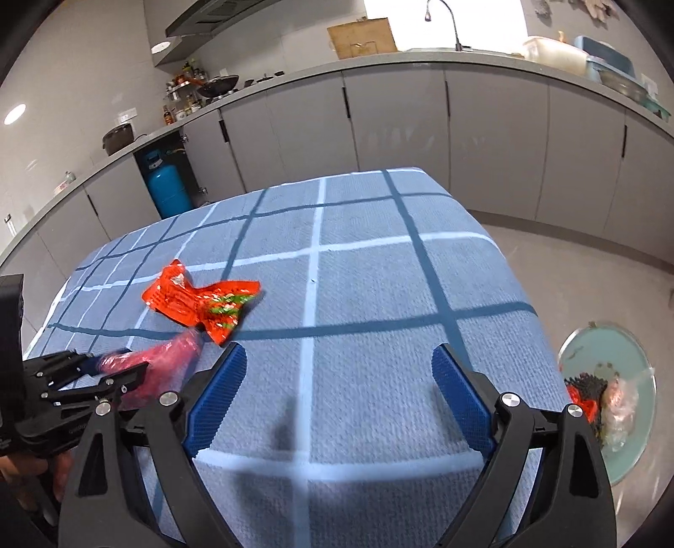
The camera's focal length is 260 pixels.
Q1. I want the one farther from the camera, the surface at (359, 497) or the surface at (259, 461). Answer in JSON.
A1. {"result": "surface at (259, 461)"}

Q2. Next, the distance between the surface at (471, 261) and the surface at (373, 184). Use mm. Answer in JSON.
A2. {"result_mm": 215}

Q3. How far back from the lens is the surface at (421, 245)? Use mm. Answer in JSON.
A3. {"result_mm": 248}

Q4. delta depth the surface at (262, 142) vs the surface at (373, 184)? Use mm. Answer in JSON.
A4. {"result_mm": 889}

Q5. What's the depth to the surface at (552, 208)? Use mm. Answer in JSON.
A5. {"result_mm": 824}

Q6. Is the surface at (471, 261) less than 300 millimeters from the camera? Answer in JSON.
A6. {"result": true}

Q7. Measure how far the surface at (552, 208) and the surface at (262, 142) are from each other. Use mm. Answer in JSON.
A7. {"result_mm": 1499}

